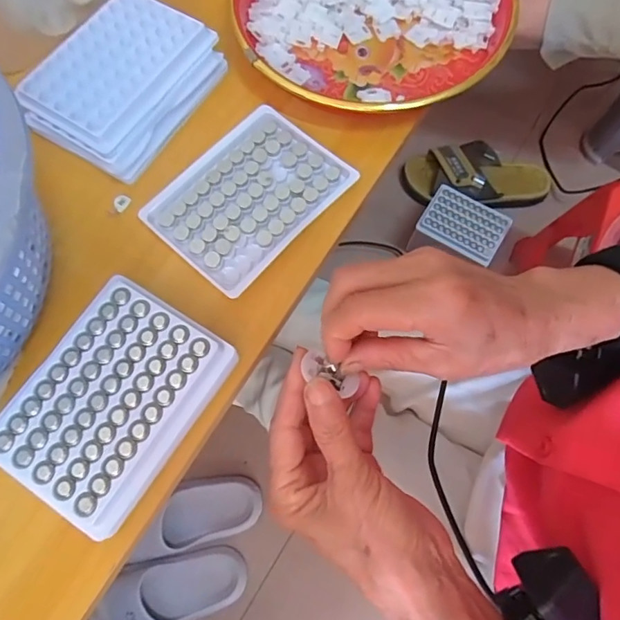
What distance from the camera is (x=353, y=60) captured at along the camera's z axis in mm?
388

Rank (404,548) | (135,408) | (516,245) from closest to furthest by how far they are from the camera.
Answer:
(404,548) → (135,408) → (516,245)

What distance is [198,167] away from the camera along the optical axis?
1.154 feet

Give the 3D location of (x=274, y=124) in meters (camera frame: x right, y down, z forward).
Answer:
(-0.027, -0.140, 0.365)

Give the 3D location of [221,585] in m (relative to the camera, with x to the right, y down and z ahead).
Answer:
(-0.128, 0.400, 0.702)

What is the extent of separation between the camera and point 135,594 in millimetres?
665

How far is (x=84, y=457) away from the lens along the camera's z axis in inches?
10.70

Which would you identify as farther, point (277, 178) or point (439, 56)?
point (439, 56)

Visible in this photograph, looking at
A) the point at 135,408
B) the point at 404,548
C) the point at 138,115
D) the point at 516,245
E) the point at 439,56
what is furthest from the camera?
the point at 516,245

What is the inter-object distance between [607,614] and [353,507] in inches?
5.07

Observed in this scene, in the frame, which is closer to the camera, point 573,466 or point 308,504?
point 308,504

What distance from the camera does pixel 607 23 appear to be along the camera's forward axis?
60.2cm

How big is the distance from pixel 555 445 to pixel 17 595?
1.068 ft

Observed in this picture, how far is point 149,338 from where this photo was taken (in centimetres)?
29.4

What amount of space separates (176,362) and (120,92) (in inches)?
7.92

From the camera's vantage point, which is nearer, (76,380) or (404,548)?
(404,548)

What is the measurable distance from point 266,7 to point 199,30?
69 mm

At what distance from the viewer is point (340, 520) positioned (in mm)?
223

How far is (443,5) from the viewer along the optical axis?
39.4cm

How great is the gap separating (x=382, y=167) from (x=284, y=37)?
13.4 centimetres

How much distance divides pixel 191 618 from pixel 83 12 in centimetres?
73.8

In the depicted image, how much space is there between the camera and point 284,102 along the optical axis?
37.2 cm

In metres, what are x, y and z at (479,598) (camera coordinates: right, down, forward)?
(0.082, 0.140, 0.235)
